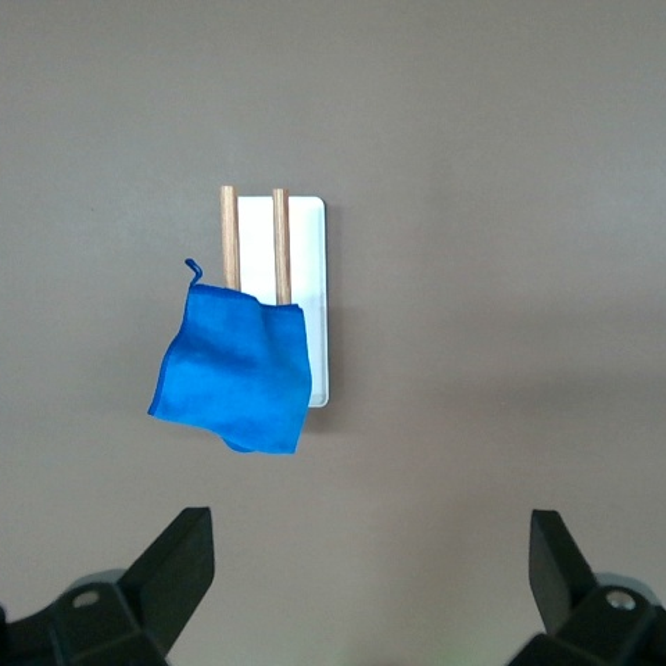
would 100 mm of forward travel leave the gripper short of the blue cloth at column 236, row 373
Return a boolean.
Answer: true
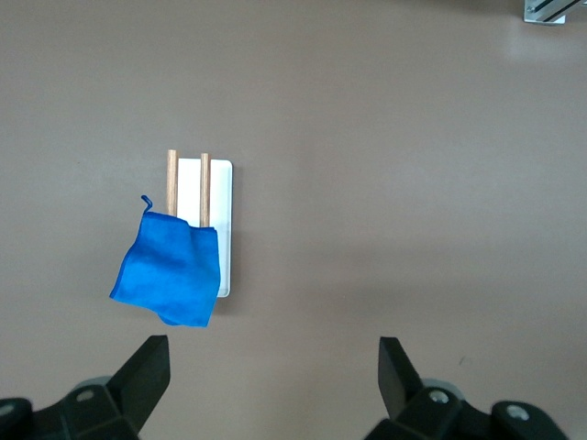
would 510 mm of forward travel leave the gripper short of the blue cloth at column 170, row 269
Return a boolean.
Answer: false
